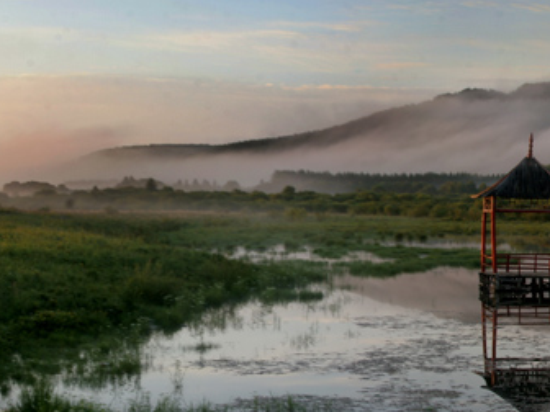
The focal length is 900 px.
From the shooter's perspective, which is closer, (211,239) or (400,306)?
(400,306)

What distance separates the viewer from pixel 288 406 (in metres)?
17.9

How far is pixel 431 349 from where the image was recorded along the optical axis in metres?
24.2

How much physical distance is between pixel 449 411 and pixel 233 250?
40.2 meters

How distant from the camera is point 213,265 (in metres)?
40.6

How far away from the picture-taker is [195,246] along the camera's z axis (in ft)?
191

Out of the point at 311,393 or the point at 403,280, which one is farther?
the point at 403,280

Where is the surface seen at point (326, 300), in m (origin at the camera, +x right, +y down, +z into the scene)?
(2.05, 3.71, 35.20)

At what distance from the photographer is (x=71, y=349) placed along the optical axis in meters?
23.7

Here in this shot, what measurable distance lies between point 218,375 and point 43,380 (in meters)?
4.10

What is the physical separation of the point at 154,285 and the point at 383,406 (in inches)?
632

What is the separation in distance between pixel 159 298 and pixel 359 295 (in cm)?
889

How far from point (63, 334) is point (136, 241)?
23758 mm

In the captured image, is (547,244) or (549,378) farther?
(547,244)

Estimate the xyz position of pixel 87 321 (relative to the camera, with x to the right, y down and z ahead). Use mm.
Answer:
(-5411, 3362, 26674)

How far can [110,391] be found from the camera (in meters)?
19.4

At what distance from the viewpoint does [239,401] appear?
18.6 metres

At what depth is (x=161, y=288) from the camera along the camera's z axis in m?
32.7

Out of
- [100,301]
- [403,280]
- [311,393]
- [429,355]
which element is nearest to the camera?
[311,393]

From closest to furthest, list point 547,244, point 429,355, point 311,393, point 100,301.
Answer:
point 311,393, point 429,355, point 100,301, point 547,244

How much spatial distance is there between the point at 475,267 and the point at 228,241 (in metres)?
22.2

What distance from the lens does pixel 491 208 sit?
32.9 metres

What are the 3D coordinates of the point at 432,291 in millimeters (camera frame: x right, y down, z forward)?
(6730, 3664, 37678)
